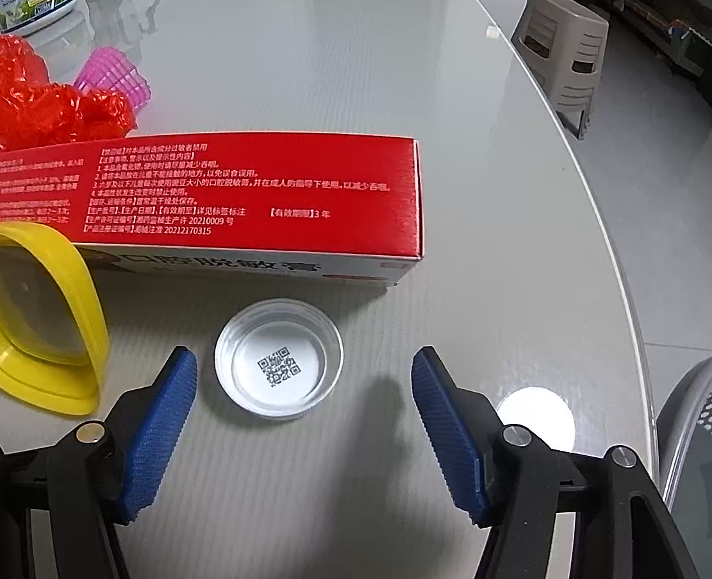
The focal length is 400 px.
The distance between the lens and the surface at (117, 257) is 11 centimetres.
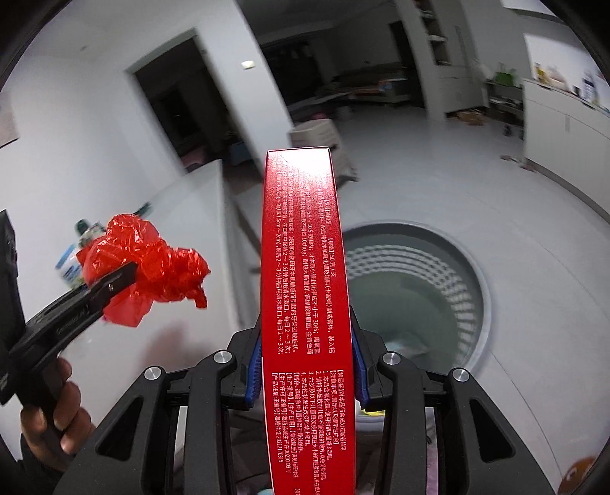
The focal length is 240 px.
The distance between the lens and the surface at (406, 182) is 162 centimetres.
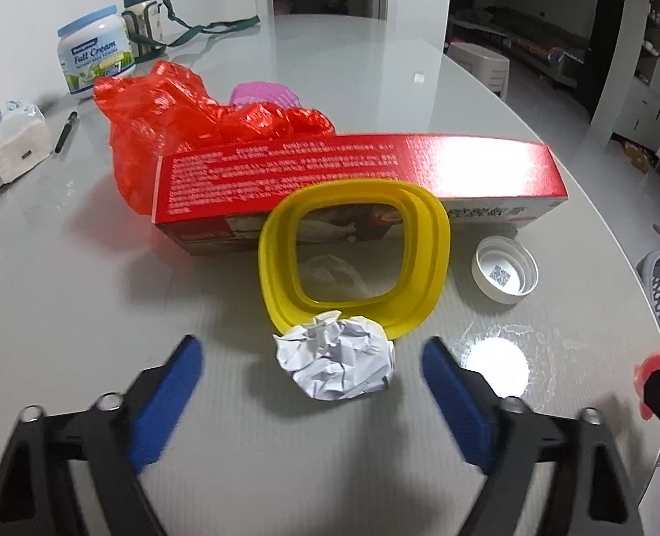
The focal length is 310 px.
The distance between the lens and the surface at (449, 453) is 11 centimetres.
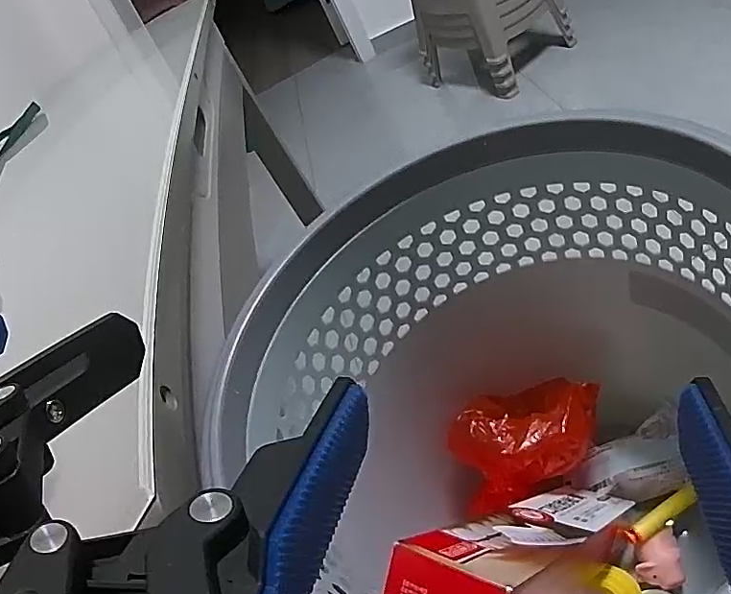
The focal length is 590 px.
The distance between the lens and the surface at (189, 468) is 24 centimetres.
